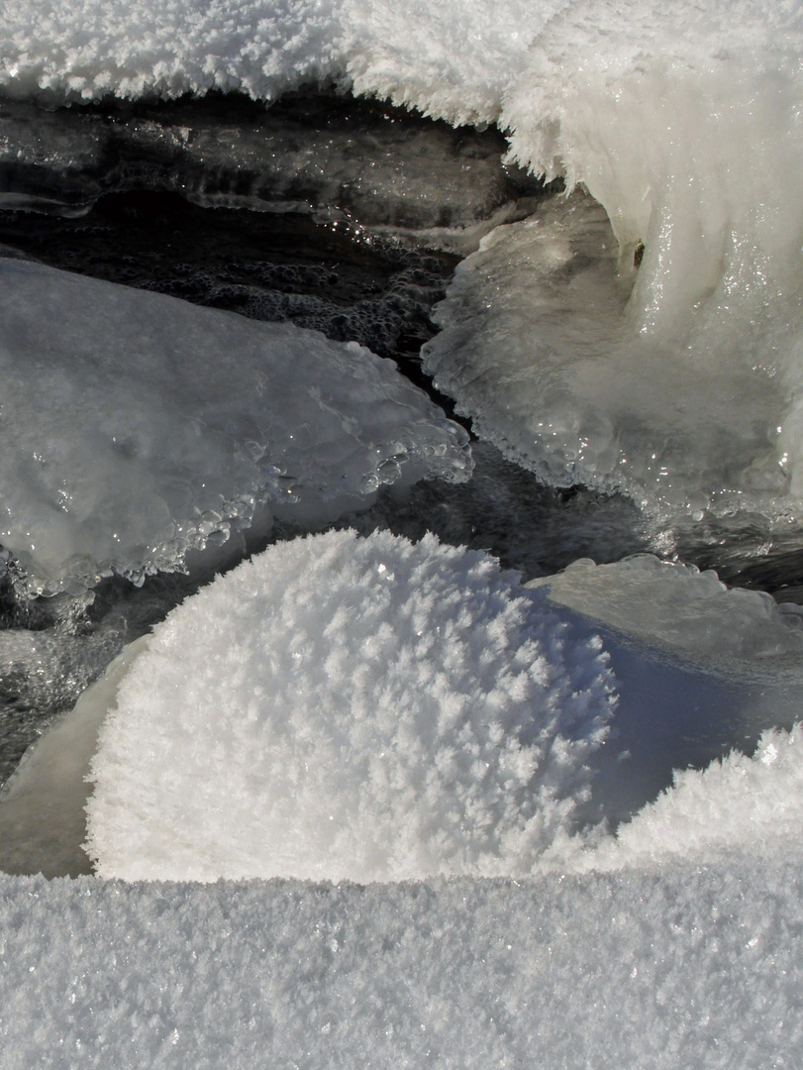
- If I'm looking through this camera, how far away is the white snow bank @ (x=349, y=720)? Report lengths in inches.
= 45.3
